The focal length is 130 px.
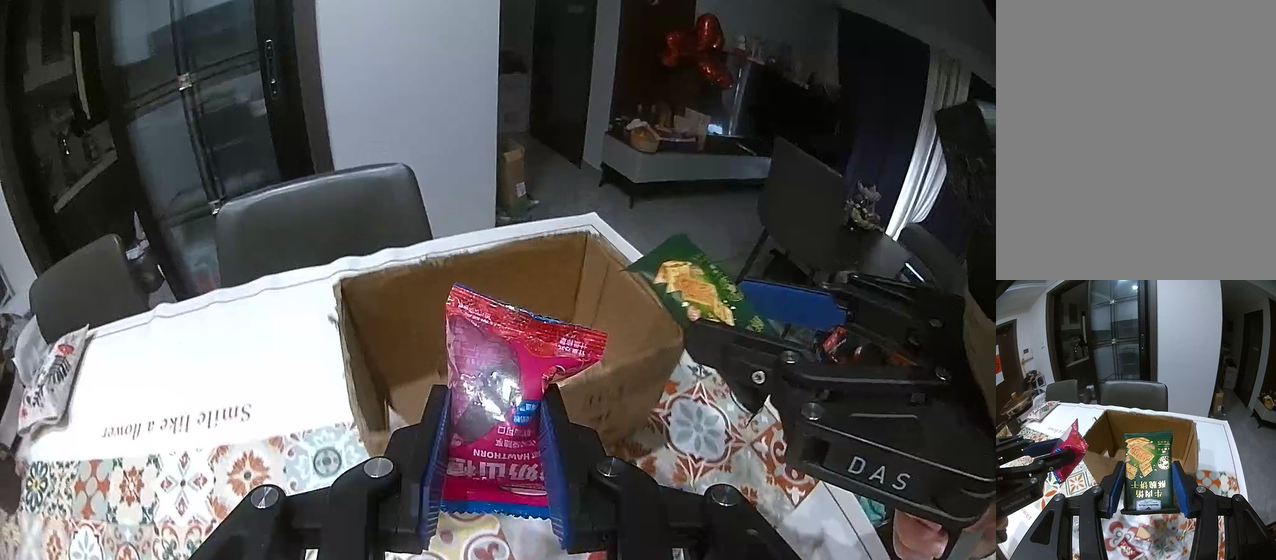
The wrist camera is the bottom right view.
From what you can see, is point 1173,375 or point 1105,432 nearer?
point 1105,432

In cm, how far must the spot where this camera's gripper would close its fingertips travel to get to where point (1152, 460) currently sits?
1.7

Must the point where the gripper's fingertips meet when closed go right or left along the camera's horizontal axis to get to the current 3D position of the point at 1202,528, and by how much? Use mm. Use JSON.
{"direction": "right", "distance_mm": 16}

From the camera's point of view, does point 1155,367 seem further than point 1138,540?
Yes

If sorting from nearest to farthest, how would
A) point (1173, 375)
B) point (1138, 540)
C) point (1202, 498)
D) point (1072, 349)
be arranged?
point (1202, 498) → point (1138, 540) → point (1173, 375) → point (1072, 349)

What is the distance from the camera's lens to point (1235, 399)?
2.31 metres

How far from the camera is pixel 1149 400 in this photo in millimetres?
665

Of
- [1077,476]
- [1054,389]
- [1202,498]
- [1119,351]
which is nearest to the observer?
[1202,498]

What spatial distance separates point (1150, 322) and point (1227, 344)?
2.90 m

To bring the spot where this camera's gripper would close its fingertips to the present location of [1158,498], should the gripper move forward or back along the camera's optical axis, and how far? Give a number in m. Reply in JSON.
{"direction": "back", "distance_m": 0.035}

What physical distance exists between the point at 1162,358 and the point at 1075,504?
131.4 cm

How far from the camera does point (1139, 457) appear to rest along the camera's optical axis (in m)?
0.12

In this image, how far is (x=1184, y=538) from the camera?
0.623 ft

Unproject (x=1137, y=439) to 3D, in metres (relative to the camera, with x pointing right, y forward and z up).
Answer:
(0.001, 0.127, -0.019)

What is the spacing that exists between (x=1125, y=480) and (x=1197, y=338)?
50.38 inches

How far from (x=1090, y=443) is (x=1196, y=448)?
9.10 inches

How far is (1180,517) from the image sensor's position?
0.24 metres

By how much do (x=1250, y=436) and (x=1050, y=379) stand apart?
10.277 ft

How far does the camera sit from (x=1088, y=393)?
7.623 feet

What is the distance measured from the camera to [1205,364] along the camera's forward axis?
105.4cm

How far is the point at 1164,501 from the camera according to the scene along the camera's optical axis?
0.09 m

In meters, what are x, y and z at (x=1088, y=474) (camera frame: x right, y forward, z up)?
(-0.148, 0.364, -0.162)

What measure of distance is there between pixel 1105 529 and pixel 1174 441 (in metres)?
0.29

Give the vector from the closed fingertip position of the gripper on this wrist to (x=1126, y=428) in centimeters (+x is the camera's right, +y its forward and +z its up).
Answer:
(-4.0, 24.2, 2.2)

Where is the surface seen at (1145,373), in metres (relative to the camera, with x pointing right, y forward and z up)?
(0.100, 1.396, 0.505)

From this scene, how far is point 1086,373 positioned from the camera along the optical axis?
239.7 cm

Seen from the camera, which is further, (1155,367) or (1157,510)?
(1155,367)
